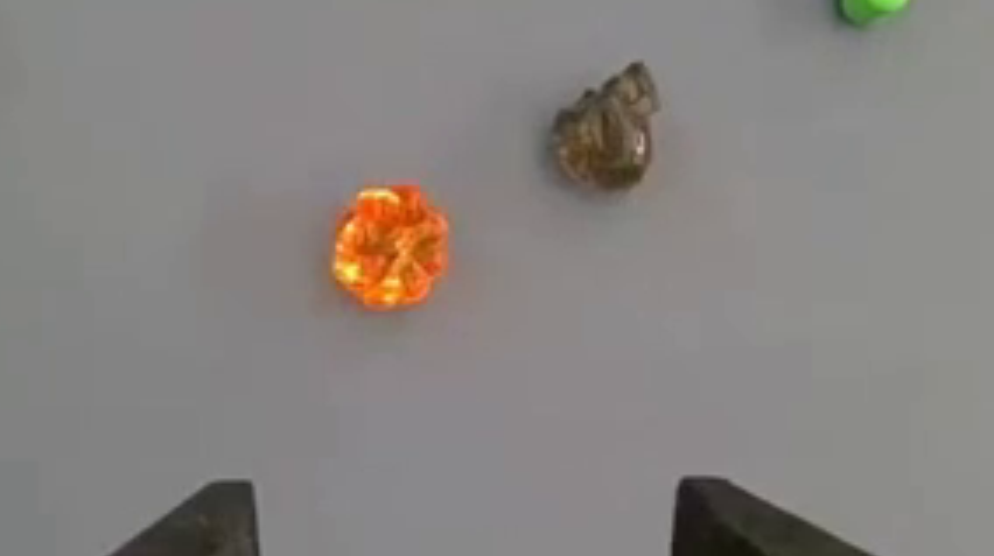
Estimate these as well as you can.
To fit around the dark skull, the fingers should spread 0.020 metres.
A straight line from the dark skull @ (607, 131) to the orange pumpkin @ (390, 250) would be 0.050 metres long.
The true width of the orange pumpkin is 0.022 metres.
